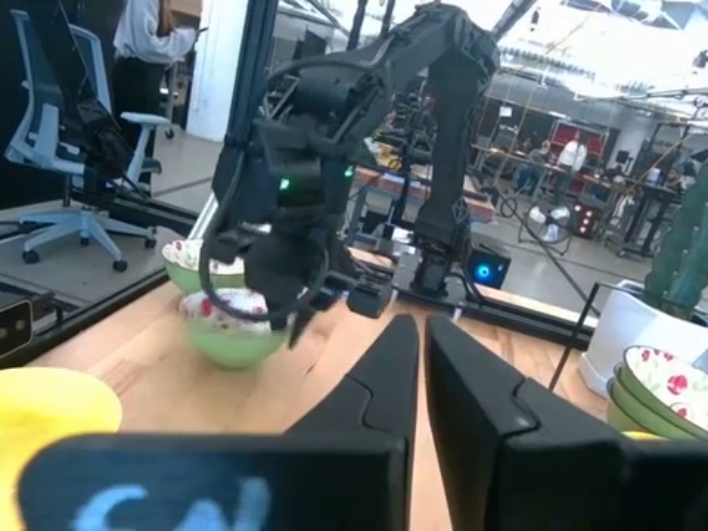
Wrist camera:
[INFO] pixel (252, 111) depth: 764 mm
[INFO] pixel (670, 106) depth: 4137 mm
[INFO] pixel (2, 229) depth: 2407 mm
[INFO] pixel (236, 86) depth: 755 mm
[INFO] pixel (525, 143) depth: 4524 mm
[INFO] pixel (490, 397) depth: 66 mm
